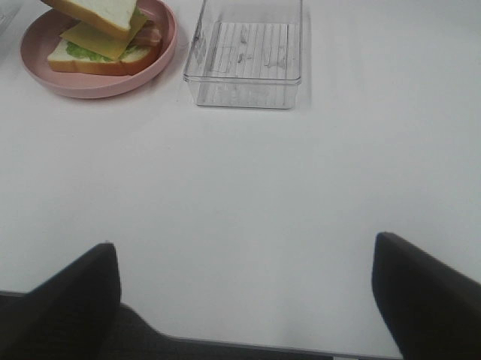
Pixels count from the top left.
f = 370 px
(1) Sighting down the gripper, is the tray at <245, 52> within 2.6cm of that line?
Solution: nope
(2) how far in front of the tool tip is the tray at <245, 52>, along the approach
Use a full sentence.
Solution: The axial distance from the jaws to the tray at <245, 52> is 42.9cm.
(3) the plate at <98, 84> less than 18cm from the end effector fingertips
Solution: nope
